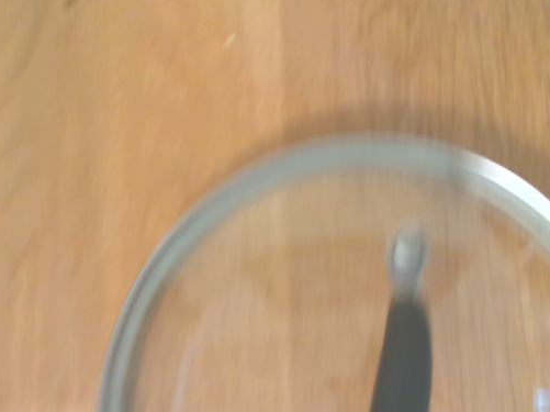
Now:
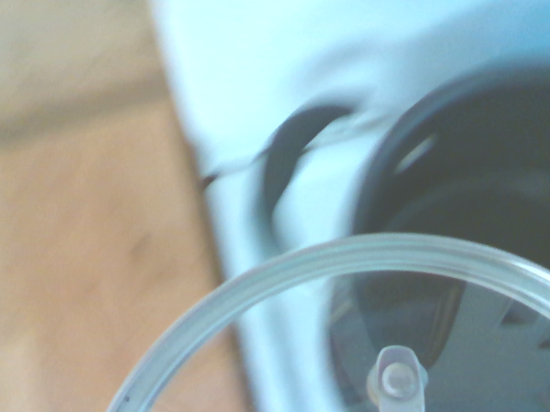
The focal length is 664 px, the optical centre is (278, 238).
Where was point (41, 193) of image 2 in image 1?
out of view
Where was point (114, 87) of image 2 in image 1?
out of view
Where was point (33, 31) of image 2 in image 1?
out of view
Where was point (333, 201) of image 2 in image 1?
out of view
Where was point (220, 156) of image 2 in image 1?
out of view
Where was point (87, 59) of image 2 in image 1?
out of view
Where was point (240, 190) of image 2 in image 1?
out of view
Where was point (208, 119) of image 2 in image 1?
out of view
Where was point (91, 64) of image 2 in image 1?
out of view
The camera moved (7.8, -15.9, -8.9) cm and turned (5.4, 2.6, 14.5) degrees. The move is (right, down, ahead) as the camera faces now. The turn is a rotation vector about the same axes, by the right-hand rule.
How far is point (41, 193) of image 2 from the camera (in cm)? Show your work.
In image 1: out of view, so can't triangulate
Depth by eye ~ 38.0 cm
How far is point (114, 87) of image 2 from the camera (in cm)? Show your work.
In image 1: out of view, so can't triangulate
Depth by eye ~ 39.2 cm
